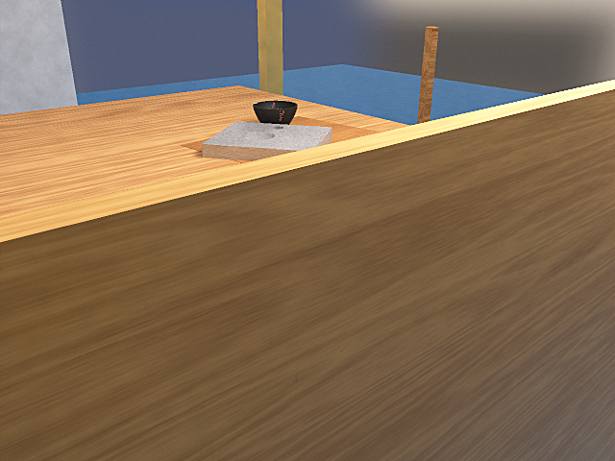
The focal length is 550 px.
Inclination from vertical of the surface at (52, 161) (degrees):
90
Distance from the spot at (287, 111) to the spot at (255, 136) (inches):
4.2
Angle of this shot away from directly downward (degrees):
66
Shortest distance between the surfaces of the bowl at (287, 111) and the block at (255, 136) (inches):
0.7
